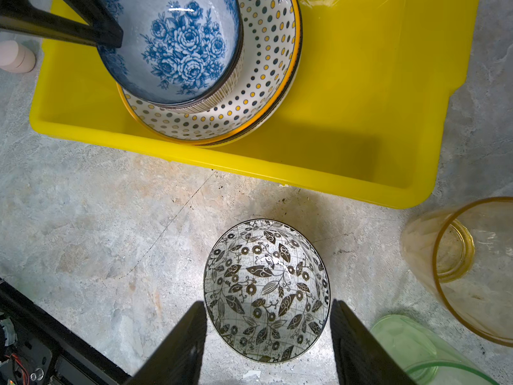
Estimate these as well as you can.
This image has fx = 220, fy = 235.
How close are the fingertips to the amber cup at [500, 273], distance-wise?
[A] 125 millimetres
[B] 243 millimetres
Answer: B
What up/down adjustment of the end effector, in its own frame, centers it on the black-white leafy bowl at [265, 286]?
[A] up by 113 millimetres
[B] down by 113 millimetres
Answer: B
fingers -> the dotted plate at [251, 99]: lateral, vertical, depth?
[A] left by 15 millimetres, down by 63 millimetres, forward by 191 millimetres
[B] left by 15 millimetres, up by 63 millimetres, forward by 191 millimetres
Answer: B
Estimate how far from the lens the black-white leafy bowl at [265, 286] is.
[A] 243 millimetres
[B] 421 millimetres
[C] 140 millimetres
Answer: A
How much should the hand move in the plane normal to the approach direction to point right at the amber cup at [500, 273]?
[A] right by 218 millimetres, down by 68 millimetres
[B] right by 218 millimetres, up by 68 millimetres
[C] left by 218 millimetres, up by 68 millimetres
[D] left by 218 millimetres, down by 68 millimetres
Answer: A
